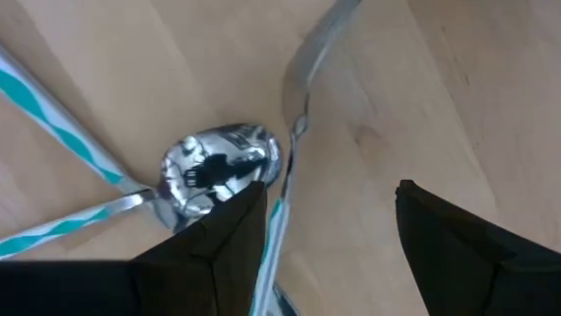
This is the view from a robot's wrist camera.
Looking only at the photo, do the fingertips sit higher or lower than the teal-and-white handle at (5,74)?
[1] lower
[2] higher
[1] lower
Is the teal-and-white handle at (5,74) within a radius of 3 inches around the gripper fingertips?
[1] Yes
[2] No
[2] No
